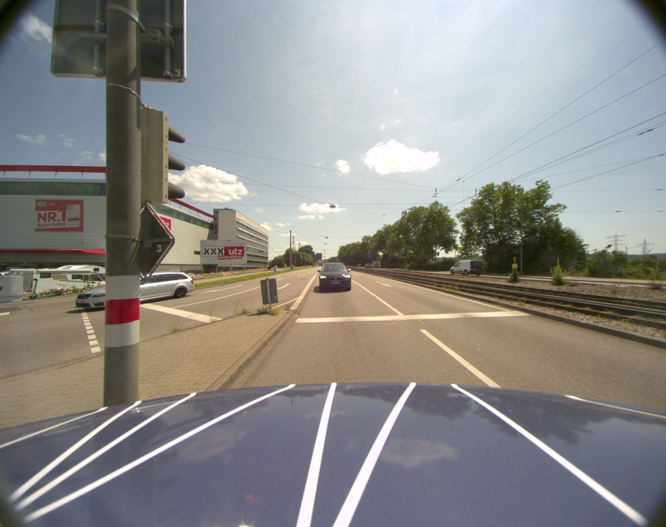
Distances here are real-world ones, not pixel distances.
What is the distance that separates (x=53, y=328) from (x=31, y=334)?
0.77m

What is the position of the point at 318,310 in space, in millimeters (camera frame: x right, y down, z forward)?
(-586, 1620, 8548)

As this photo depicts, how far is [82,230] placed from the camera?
59956 millimetres

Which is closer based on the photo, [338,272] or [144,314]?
[144,314]

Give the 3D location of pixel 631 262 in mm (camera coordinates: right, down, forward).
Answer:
(30170, -331, 23770)

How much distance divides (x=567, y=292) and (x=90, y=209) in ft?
297

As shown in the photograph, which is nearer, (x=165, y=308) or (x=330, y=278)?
(x=165, y=308)

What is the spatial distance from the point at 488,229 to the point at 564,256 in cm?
1018

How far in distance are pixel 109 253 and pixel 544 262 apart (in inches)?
3590

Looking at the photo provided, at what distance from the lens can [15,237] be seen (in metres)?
59.5

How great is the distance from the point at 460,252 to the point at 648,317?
41.6 m

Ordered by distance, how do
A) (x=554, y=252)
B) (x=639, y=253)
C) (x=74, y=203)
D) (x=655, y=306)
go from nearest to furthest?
1. (x=655, y=306)
2. (x=639, y=253)
3. (x=554, y=252)
4. (x=74, y=203)

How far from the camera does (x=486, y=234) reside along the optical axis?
36.7 metres

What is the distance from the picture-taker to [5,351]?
5.16 meters

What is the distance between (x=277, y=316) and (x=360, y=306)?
326cm

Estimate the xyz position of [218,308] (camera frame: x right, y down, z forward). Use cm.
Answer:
(-469, 172, 949)

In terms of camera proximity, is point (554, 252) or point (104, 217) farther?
point (104, 217)

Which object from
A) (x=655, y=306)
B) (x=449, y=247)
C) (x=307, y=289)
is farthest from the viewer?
(x=449, y=247)

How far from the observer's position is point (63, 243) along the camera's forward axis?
59891 mm

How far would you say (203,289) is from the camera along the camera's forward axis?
17199 mm

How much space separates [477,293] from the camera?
1190 centimetres

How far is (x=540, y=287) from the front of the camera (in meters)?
15.2

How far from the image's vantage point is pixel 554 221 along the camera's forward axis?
29050mm
